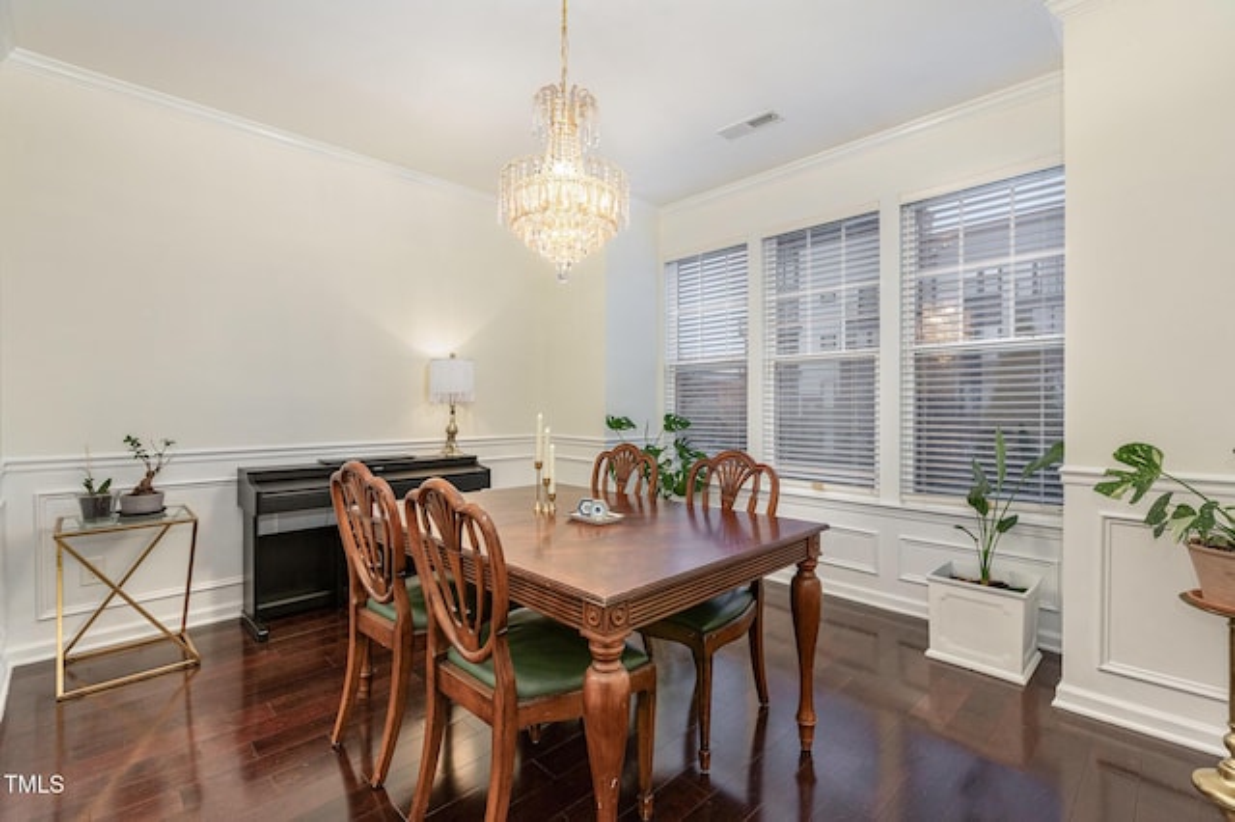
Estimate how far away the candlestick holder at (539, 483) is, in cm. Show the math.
Opposite edges: (539, 459), (539, 514)
Real span ≈ 23.5 cm
Span in pixels = 514 - 459 = 55 px
Focal length ≈ 580 px
Distance from the camera = focal length * real span / span in pixels = 580 * 23.5 / 55 = 247.8 cm
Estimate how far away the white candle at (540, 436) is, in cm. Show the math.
Opposite edges: (541, 412), (538, 467)
Real span ≈ 22.9 cm
Span in pixels = sqrt((541 - 538)^2 + (467 - 412)^2) = 55 px
Distance from the camera = focal length * real span / span in pixels = 580 * 22.9 / 55 = 241.5 cm
